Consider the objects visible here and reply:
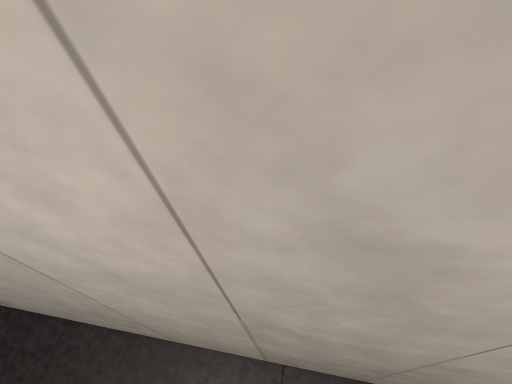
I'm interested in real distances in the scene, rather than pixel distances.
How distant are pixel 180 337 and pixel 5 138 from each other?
1.56 metres

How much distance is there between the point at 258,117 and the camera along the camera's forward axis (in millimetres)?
225

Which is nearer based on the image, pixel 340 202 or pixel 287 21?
pixel 287 21

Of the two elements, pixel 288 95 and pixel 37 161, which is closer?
pixel 288 95

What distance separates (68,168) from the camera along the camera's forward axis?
0.34 metres

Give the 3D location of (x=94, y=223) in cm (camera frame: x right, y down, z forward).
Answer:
(-23.8, 4.6, 47.0)

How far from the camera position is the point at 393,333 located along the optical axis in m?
0.69

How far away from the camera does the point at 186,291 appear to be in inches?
28.69

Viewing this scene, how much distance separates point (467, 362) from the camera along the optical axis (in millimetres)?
791

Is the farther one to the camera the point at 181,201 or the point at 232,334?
the point at 232,334

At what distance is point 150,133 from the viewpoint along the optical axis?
10.39 inches

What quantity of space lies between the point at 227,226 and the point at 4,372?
93.57 inches

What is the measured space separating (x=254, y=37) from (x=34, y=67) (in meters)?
0.16

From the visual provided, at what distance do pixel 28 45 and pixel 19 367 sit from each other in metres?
2.44

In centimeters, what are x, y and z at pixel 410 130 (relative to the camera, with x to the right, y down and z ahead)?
(10.1, -4.0, 20.8)

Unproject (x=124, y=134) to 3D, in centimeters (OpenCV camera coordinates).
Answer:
(-11.2, -4.9, 27.2)

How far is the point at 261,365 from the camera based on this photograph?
5.968 ft

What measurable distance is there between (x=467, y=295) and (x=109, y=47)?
1.619 ft

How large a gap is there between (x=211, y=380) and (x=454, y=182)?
76.10 inches

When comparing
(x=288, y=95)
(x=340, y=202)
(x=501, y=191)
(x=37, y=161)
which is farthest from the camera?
(x=37, y=161)

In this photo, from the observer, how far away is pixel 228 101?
0.22 metres

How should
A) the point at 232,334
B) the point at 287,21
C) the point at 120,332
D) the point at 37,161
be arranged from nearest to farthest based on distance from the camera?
the point at 287,21 < the point at 37,161 < the point at 232,334 < the point at 120,332

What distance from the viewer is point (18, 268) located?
0.89 metres
